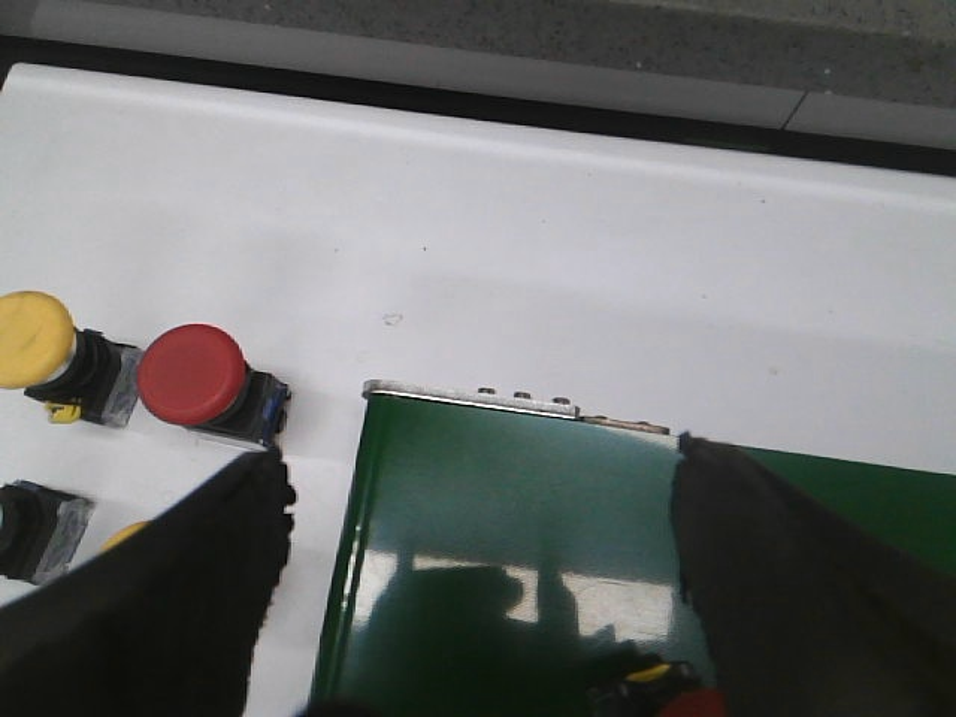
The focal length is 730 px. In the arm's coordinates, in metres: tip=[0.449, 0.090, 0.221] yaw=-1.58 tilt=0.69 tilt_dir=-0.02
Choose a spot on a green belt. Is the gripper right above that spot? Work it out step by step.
Green belt: pixel (508, 510)
Spot straight below the gripper: (458, 563)
Error right in the picture ≈ 0.017 m
Error up in the picture ≈ 0.018 m
Picture right, in the arm's axes = (cos(yaw), sin(yaw)) = (cos(-1.58), sin(-1.58)) = (-0.009, -1.000)
Picture up, in the arm's axes = (-sin(yaw), cos(yaw)) = (1.000, -0.009)
Move = error right · picture right + error up · picture up = 0.017 · (-0.009, -1.000) + 0.018 · (1.000, -0.009) = (0.018, -0.017) m
Target = tip + move = (0.449, 0.090) + (0.018, -0.017) = (0.467, 0.073) m
Distance to move = √(0.018² + (-0.017)²) = 0.025 m
Lined up (within 0.02 m)? 0.025 ≥ 0.02, so no
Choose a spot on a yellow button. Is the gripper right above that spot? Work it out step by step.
Yellow button: pixel (33, 336)
Spot straight below the gripper: (458, 563)
Error right in the picture ≈ -0.157 m
Error up in the picture ≈ 0.075 m
Picture right, in the arm's axes = (cos(yaw), sin(yaw)) = (cos(-1.58), sin(-1.58)) = (-0.009, -1.000)
Picture up, in the arm's axes = (-sin(yaw), cos(yaw)) = (1.000, -0.009)
Move = error right · picture right + error up · picture up = -0.157 · (-0.009, -1.000) + 0.075 · (1.000, -0.009) = (0.076, 0.156) m
Target = tip + move = (0.449, 0.090) + (0.076, 0.156) = (0.525, 0.246) m
Distance to move = √(0.076² + 0.156²) = 0.174 m
Lined up (within 0.02 m)? 0.174 ≥ 0.02, so no
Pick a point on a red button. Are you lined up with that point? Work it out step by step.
Red button: pixel (191, 375)
Spot straight below the gripper: (458, 563)
Error right in the picture ≈ -0.098 m
Error up in the picture ≈ 0.061 m
Picture right, in the arm's axes = (cos(yaw), sin(yaw)) = (cos(-1.58), sin(-1.58)) = (-0.009, -1.000)
Picture up, in the arm's axes = (-sin(yaw), cos(yaw)) = (1.000, -0.009)
Move = error right · picture right + error up · picture up = -0.098 · (-0.009, -1.000) + 0.061 · (1.000, -0.009) = (0.062, 0.097) m
Target = tip + move = (0.449, 0.090) + (0.062, 0.097) = (0.511, 0.187) m
Distance to move = √(0.062² + 0.097²) = 0.115 m
Lined up (within 0.02 m)? 0.115 ≥ 0.02, so no
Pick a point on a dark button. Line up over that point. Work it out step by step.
Dark button: pixel (23, 523)
Spot straight below the gripper: (458, 563)
Error right in the picture ≈ -0.163 m
Error up in the picture ≈ 0.011 m
Picture right, in the arm's axes = (cos(yaw), sin(yaw)) = (cos(-1.58), sin(-1.58)) = (-0.009, -1.000)
Picture up, in the arm's axes = (-sin(yaw), cos(yaw)) = (1.000, -0.009)
Move = error right · picture right + error up · picture up = -0.163 · (-0.009, -1.000) + 0.011 · (1.000, -0.009) = (0.012, 0.163) m
Target = tip + move = (0.449, 0.090) + (0.012, 0.163) = (0.461, 0.253) m
Distance to move = √(0.012² + 0.163²) = 0.163 m
Lined up before moving (within 0.02 m)? 0.163 ≥ 0.02, so no
